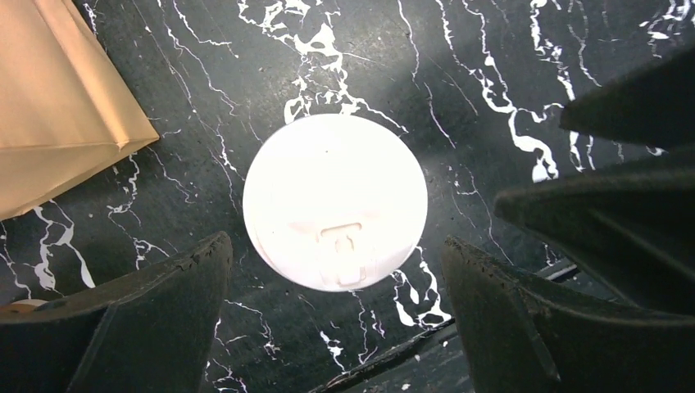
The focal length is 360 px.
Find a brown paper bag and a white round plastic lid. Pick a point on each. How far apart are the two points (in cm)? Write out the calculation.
Brown paper bag: pixel (75, 124), depth: about 15.8 cm
White round plastic lid: pixel (336, 188), depth: about 16.6 cm
Offset across the image: about 12.1 cm
Depth offset = 16.6 - 15.8 = 0.8 cm
Straight-line distance = sqrt(offset across the image^2 + depth offset^2) = sqrt(12.1^2 + 0.8^2) = 12.1 cm
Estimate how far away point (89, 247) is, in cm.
25.5
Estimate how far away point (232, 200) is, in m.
0.260
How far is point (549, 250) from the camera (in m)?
0.295
